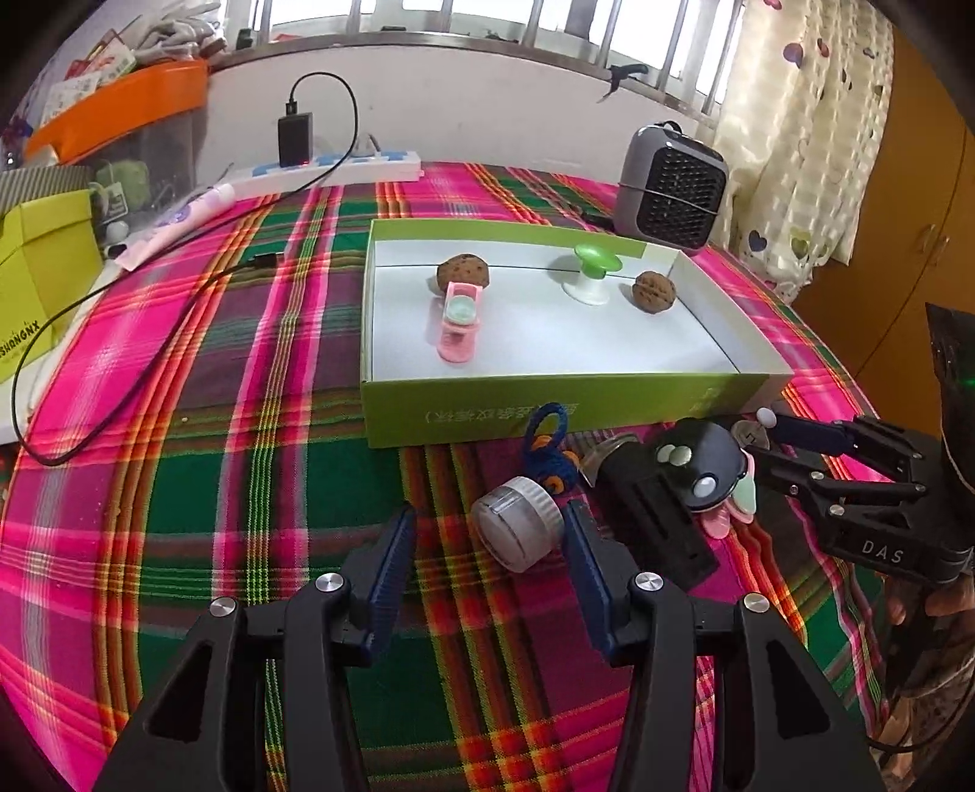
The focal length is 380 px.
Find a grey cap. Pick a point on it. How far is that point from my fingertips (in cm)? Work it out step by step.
Where the fingertips would meet: pixel (486, 511), depth ≈ 13.1 cm
Grey cap: pixel (518, 530), depth ≈ 10.6 cm
Forward = object depth - fingertip depth = 10.6 - 13.1 = -2.5 cm
Right of the fingertips ≈ 0.9 cm
Down from the fingertips ≈ -0.1 cm
Total distance = √(forward² + right² + down²) = √((-2.5)² + 0.9² + (-0.1)²) = 2.7 cm
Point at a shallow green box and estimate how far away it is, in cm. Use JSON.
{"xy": [547, 415], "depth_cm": 13.7}
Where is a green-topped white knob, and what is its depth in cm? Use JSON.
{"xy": [593, 268], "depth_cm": 21.8}
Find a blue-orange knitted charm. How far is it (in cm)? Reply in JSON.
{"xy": [547, 450], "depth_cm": 13.4}
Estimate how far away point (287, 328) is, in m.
0.179
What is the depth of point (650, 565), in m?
0.116
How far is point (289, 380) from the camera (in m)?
0.157
